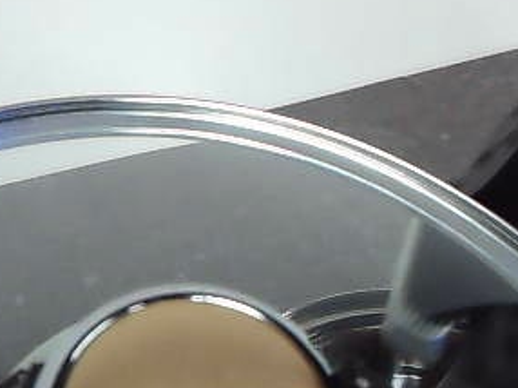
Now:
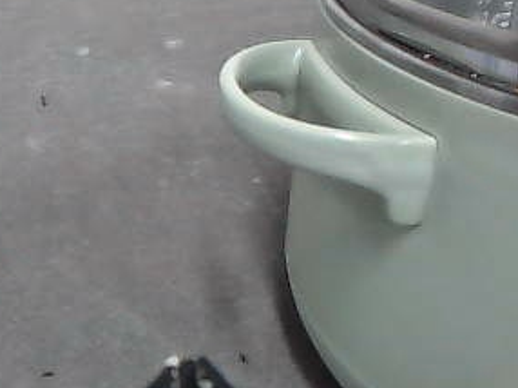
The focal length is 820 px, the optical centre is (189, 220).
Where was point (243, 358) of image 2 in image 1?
out of view
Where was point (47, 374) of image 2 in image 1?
out of view
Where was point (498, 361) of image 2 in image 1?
out of view
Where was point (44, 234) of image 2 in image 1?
out of view
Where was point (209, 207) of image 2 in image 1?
out of view
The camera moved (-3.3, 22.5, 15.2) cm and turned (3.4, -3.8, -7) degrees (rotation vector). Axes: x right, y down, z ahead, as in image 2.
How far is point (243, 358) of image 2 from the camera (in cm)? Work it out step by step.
Same point in image 1: out of view, so can't triangulate
Depth by eye: about 30.5 cm
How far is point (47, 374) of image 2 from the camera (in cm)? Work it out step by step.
Same point in image 1: out of view, so can't triangulate
Depth by eye: about 30.0 cm
